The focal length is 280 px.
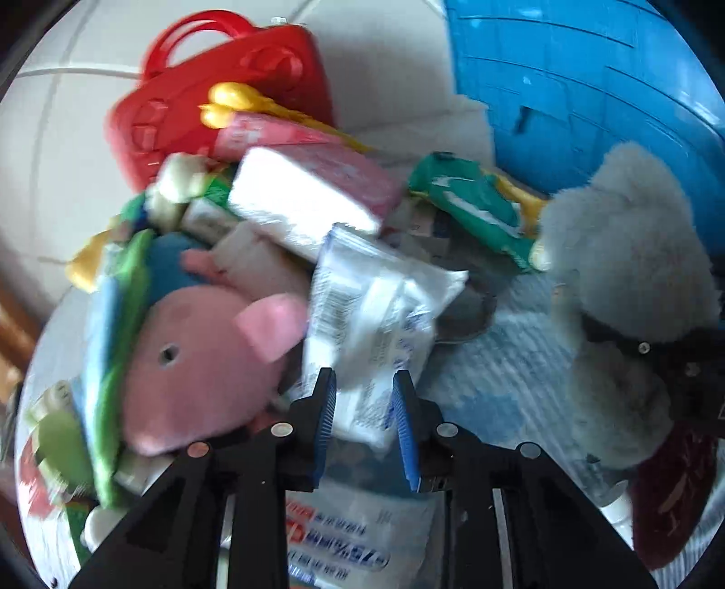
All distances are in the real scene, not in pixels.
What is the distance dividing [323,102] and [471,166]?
0.191m

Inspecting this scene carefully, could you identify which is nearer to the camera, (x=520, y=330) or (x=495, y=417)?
(x=495, y=417)

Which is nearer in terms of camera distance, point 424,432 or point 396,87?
point 424,432

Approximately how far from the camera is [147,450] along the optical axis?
8.8 centimetres

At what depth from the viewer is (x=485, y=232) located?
18.3 centimetres

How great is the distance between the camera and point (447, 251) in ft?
0.667

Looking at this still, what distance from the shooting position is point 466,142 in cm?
36.8

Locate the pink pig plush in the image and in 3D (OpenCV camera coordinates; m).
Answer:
(200, 367), at (-0.074, 0.028, 0.111)

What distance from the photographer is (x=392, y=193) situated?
17.5cm

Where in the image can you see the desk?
(508, 363)

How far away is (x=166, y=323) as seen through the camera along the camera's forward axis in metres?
0.118

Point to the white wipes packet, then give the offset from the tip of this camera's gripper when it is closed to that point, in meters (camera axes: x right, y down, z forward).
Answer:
(376, 326), offset (0.007, -0.026, -0.008)

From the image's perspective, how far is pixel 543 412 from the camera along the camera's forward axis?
13.2 centimetres

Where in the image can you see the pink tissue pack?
(313, 200)

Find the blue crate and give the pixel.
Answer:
(589, 91)

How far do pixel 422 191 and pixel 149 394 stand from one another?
231 millimetres

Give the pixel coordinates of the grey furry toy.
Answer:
[630,281]

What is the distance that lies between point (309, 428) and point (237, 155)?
0.224 meters

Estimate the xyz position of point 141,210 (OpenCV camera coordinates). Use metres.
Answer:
(-0.195, -0.086, 0.178)

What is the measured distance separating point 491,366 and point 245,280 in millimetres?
158

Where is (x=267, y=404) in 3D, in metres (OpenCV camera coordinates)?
(-0.052, 0.053, 0.140)

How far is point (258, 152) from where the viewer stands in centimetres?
12.4

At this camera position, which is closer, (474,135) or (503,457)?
(503,457)
